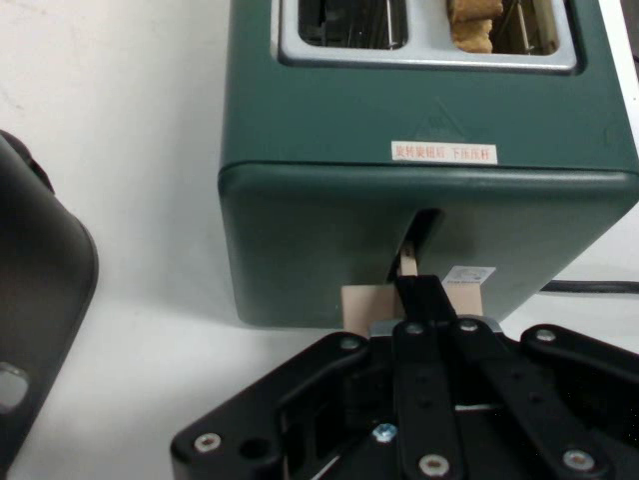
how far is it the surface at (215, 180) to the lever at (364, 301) about 15.8 centimeters
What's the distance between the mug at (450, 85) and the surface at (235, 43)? not in the image
